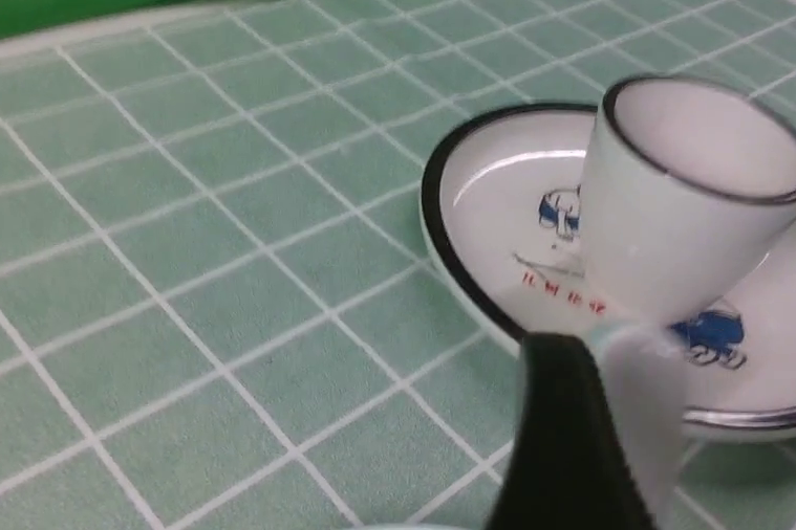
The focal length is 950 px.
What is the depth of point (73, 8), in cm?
46.4
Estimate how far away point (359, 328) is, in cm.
34.5
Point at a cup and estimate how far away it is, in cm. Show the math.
Pixel: (655, 248)
Edge pixels: (591, 287), (749, 98)
Size in the image = √((749 - 591)² + (287 - 98)²) = 246 px
True size ≈ 9.3 cm
Depth = focal length × true size / size in the image = 950 × 9.3 / 246 = 35.9 cm
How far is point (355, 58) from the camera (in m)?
0.497
